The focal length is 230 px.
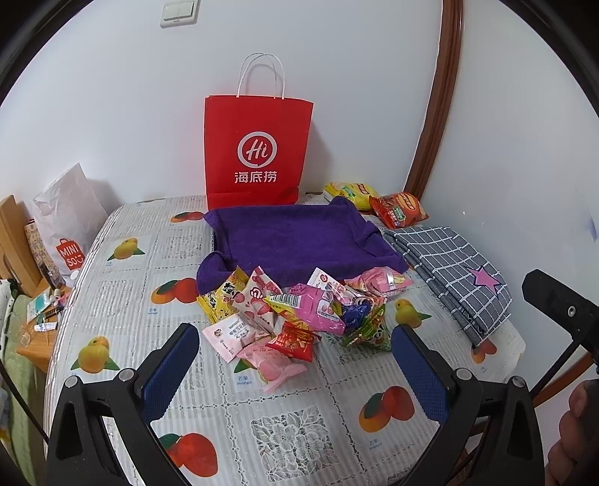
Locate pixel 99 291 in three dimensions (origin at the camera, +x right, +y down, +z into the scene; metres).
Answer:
(-0.341, 0.055, 0.291)

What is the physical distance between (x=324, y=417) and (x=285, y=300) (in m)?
0.150

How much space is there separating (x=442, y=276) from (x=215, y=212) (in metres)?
0.483

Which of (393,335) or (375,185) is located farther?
(375,185)

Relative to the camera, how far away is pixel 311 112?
0.418 m

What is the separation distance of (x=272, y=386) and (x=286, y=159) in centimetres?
44.7

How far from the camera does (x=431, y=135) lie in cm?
61.4

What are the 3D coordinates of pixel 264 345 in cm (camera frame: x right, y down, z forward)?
(-3.8, 10.6, 26.9)

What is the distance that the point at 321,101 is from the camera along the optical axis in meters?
0.511

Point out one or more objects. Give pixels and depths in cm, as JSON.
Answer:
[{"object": "fruit-print tablecloth", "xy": [285, 423], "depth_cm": 20.6}, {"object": "red paper bag", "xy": [258, 153], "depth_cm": 45.5}, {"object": "purple towel tray", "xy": [300, 239], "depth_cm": 47.4}, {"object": "folded grey checked cloth", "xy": [449, 269], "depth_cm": 42.8}]

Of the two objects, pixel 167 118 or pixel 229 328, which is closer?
pixel 229 328

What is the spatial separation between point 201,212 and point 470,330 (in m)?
0.640

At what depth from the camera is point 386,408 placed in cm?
22.8

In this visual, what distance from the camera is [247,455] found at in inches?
6.74

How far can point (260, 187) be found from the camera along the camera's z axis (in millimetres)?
516

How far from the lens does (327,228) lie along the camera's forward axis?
0.525 m

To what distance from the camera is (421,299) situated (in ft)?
1.286

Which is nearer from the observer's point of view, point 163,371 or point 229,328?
point 163,371
